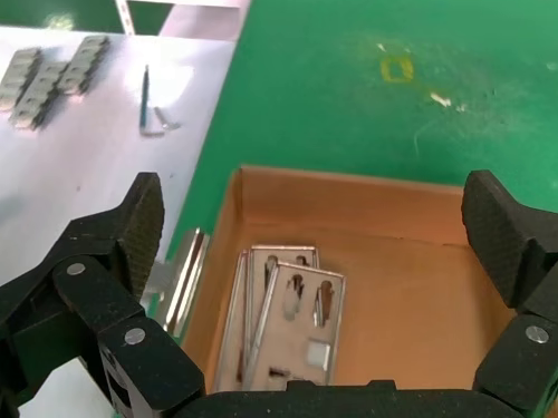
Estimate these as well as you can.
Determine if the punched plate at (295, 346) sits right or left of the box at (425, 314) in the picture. left
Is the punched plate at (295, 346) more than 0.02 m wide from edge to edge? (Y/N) Y
